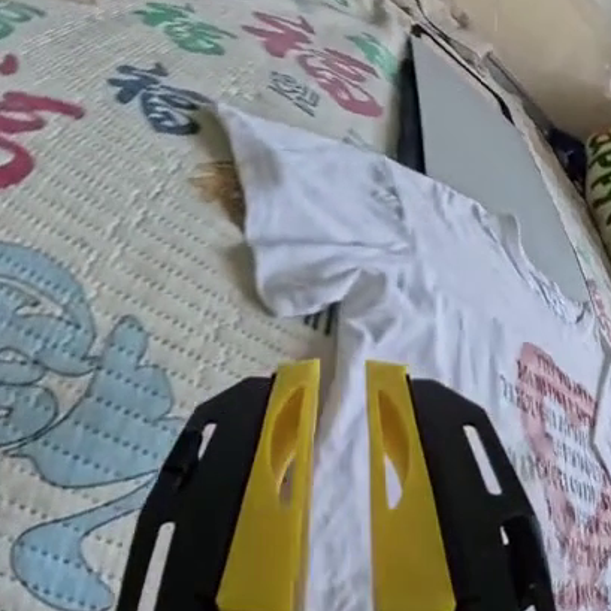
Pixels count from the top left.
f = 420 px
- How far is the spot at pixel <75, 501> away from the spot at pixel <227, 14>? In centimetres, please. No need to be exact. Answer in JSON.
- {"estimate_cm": 78}
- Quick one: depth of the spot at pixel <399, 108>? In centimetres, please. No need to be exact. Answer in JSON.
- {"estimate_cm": 86}
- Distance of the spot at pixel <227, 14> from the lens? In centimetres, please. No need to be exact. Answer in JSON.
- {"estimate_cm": 66}
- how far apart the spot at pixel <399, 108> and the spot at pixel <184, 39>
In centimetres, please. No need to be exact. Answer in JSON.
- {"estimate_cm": 50}
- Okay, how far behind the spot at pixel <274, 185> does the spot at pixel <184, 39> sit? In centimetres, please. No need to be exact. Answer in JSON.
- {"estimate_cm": 9}
